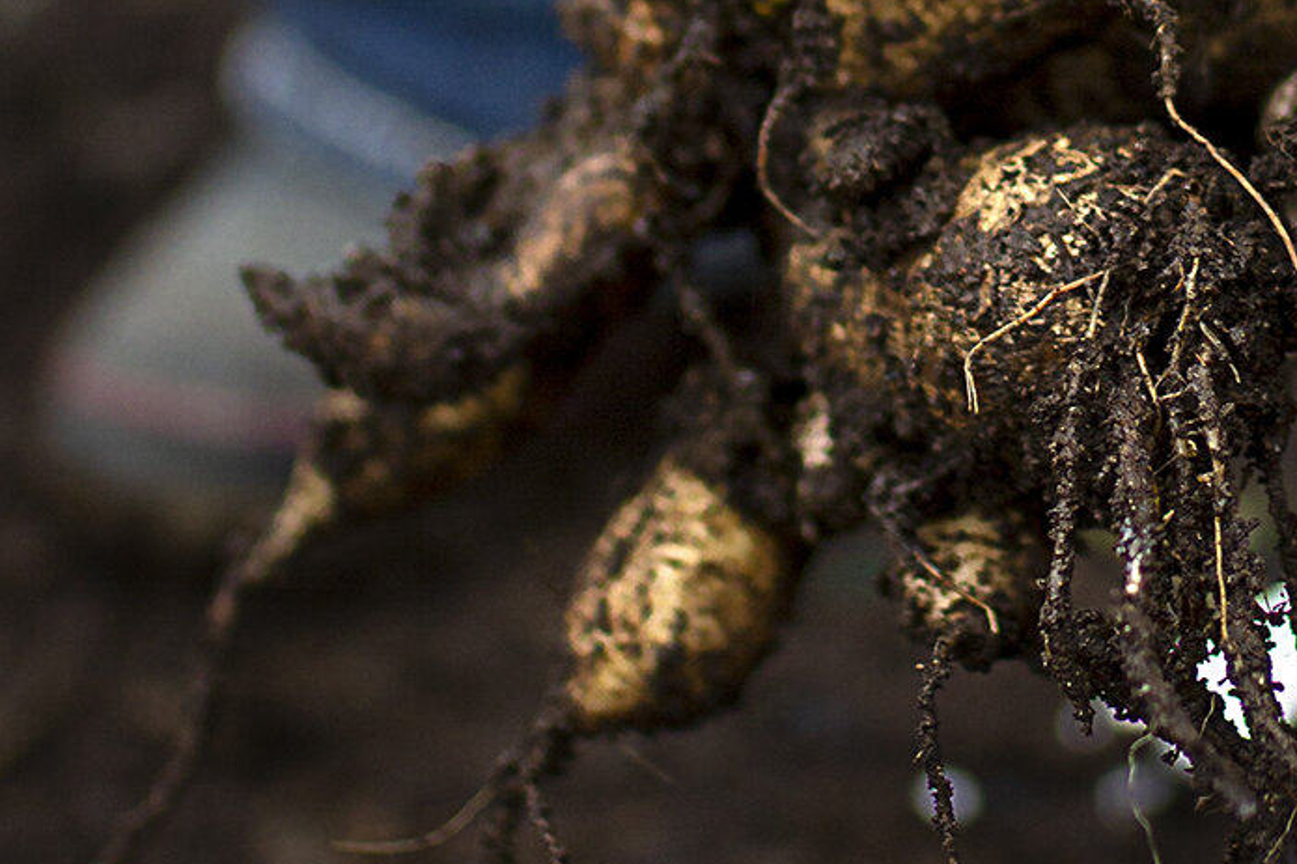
distance from camera to the shoe (meters): 0.99
estimated 3D distance, the root at <1111, 292> to the shoe at <196, 333> (meters): 0.45
